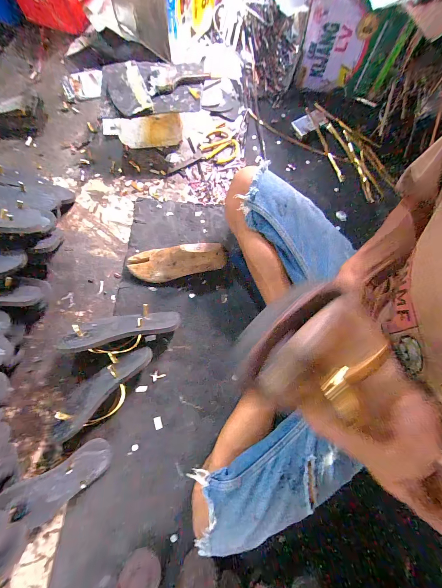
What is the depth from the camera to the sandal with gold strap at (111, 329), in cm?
55.4
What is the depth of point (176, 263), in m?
0.545
